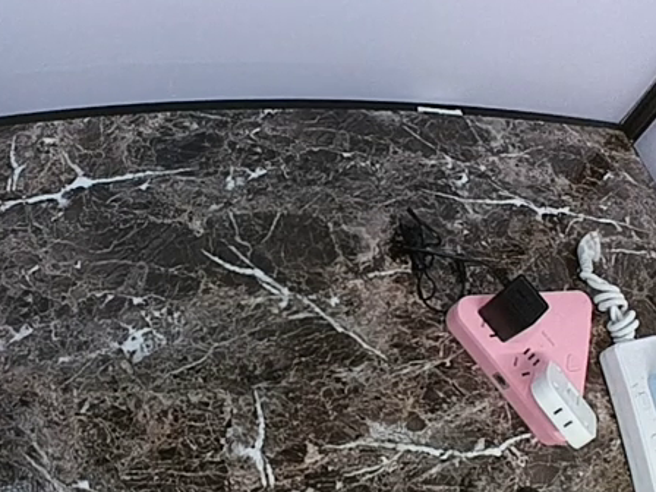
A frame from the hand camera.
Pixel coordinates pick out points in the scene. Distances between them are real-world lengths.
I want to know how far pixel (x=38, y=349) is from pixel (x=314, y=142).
32.0 cm

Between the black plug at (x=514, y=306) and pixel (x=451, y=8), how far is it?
32.4 cm

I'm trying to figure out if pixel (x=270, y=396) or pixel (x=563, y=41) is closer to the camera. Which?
Pixel (x=270, y=396)

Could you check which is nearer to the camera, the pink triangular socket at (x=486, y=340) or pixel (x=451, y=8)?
The pink triangular socket at (x=486, y=340)

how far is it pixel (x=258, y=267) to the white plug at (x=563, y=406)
26.0 cm

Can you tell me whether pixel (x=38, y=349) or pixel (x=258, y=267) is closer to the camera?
Pixel (x=38, y=349)

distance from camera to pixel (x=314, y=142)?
49.7 cm

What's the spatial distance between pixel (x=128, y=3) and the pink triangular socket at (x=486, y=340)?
42.5 cm

